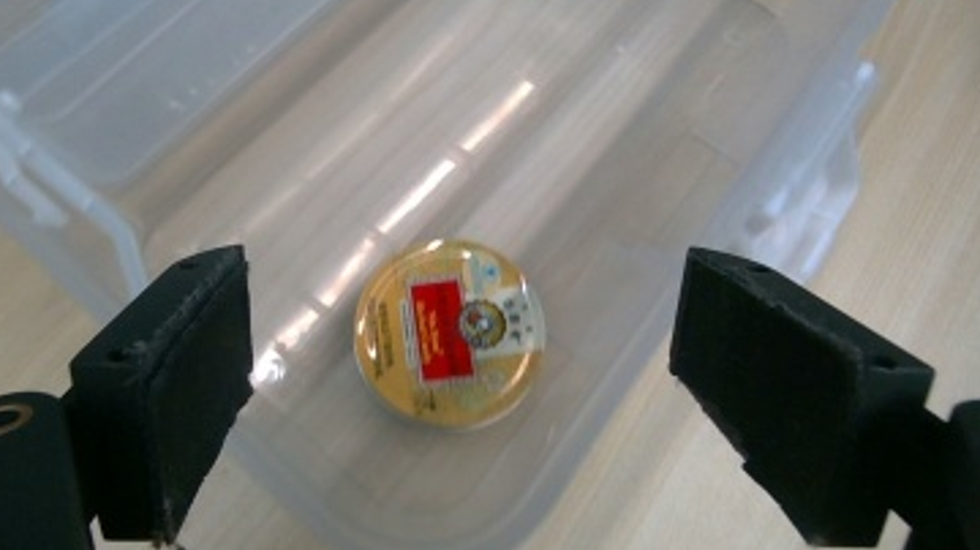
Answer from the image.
the round gold candy tin compared to the box, nearer: the round gold candy tin
true width of the round gold candy tin: 0.068 meters
